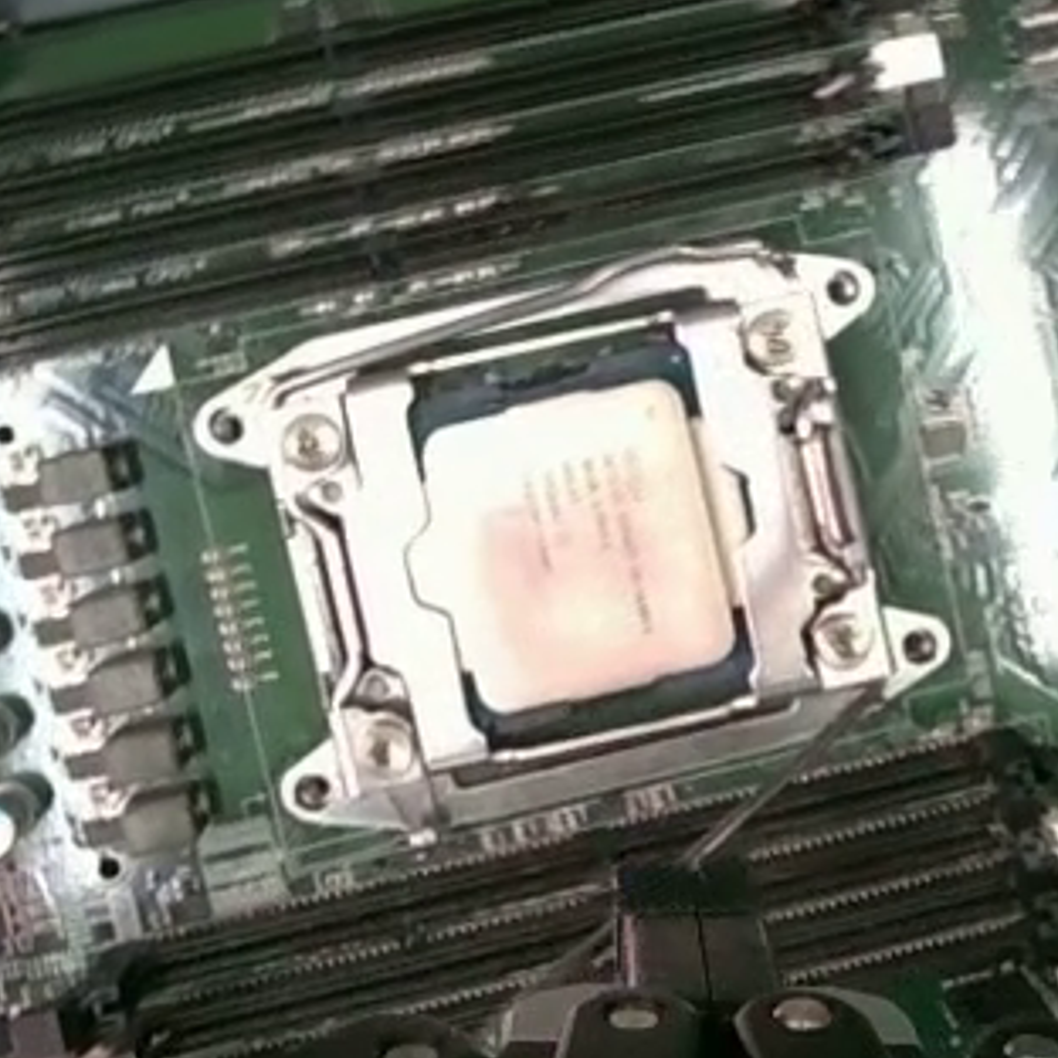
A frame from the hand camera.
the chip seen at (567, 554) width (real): 4.4 cm
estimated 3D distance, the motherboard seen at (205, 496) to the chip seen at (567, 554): 5.4 cm
